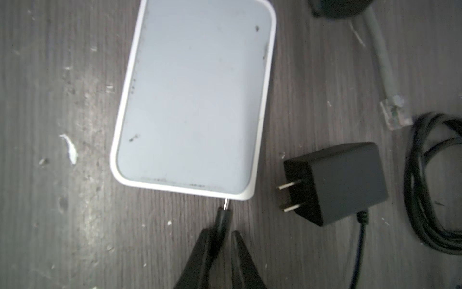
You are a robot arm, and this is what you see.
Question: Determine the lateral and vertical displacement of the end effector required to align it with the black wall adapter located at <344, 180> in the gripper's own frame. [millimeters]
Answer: Shift 71 mm to the right and 30 mm up.

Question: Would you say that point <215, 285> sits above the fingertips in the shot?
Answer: No.

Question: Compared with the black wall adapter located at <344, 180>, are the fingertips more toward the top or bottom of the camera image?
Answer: The fingertips are nearer the bottom of the camera image than the black wall adapter located at <344, 180>.

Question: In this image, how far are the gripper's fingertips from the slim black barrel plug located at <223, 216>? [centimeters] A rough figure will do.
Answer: Roughly 1 cm.

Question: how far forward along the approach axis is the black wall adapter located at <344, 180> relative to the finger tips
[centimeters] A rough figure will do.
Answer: 1 cm ahead.

